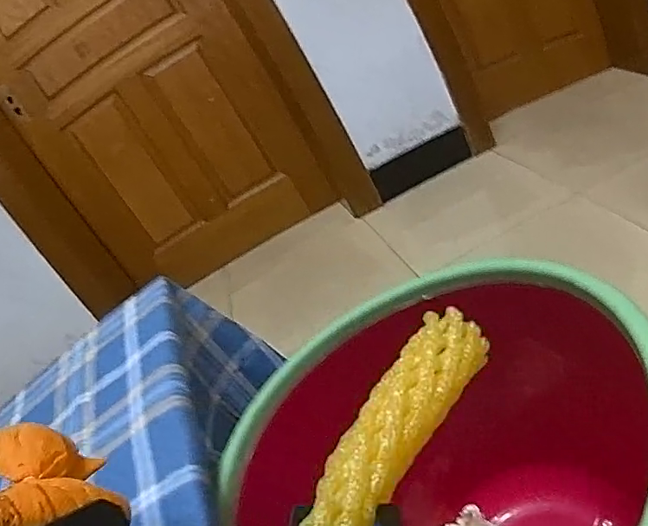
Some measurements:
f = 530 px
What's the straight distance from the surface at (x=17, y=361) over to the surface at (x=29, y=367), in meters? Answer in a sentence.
They're about 0.05 meters apart.
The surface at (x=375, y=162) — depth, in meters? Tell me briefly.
Maybe 1.66 meters.
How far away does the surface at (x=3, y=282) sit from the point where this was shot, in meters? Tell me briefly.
Roughly 1.49 meters from the viewpoint.
